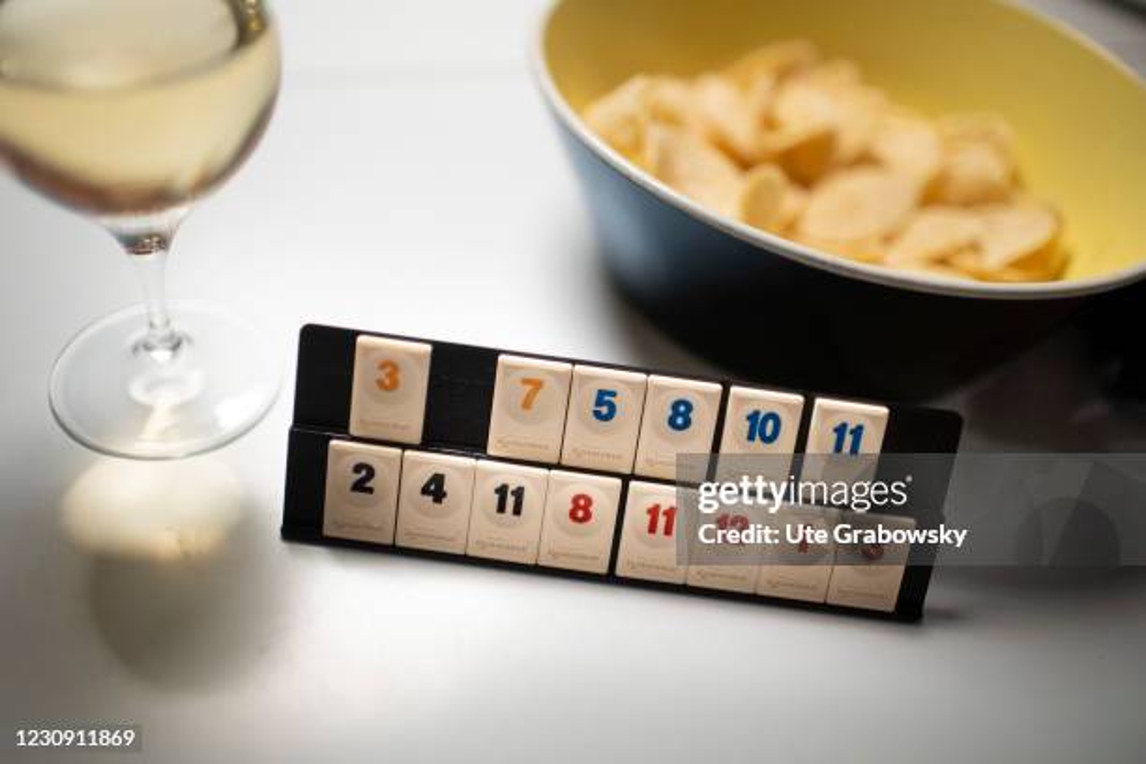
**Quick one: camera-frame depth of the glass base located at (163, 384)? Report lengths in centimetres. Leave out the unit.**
59.9

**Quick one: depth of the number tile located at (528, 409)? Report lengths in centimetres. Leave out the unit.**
54.0

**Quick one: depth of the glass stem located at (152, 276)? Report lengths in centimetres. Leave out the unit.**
58.0

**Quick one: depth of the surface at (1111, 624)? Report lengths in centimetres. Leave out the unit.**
56.9

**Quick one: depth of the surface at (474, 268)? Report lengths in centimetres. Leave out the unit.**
66.8

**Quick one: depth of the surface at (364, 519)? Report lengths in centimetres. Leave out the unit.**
55.2

